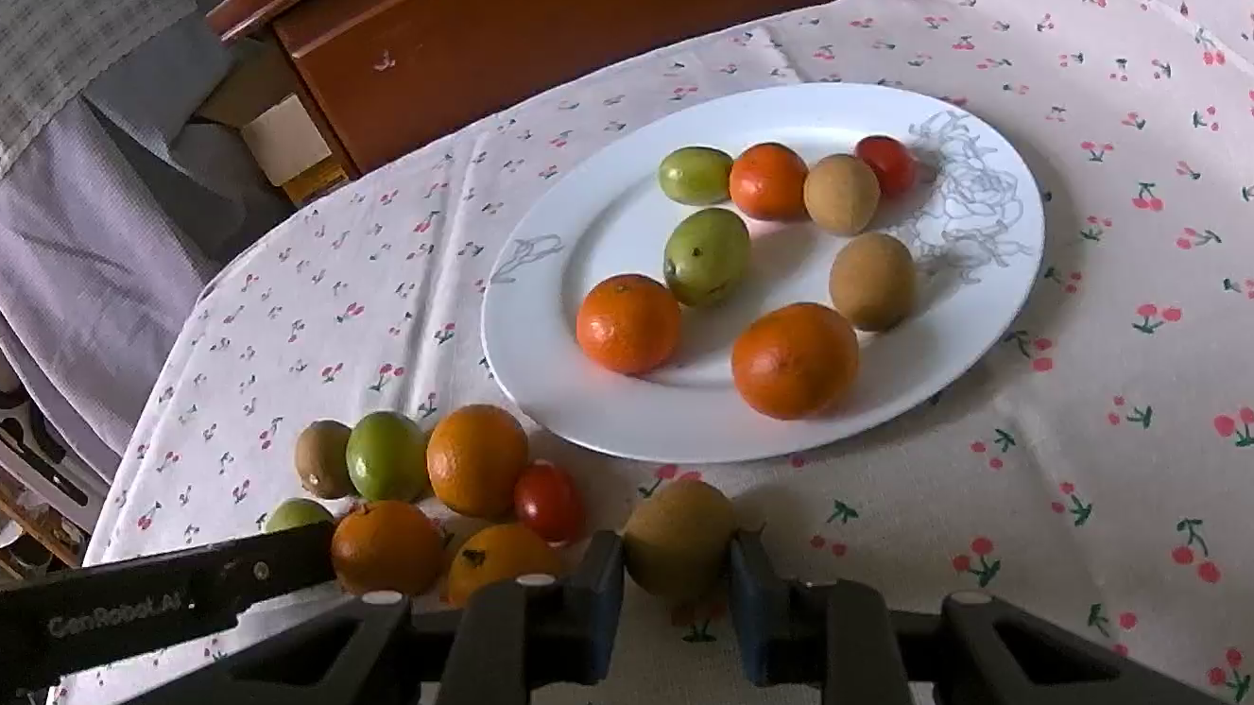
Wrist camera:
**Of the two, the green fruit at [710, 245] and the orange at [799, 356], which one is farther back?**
The green fruit, by depth.

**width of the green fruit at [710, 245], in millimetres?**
Around 27 millimetres, I'd say.

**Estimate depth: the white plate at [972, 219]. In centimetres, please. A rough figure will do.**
Maybe 21 centimetres.

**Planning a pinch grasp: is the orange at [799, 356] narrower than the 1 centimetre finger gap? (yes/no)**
no

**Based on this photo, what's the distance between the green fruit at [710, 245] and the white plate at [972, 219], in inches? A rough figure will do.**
That's roughly 3 inches.

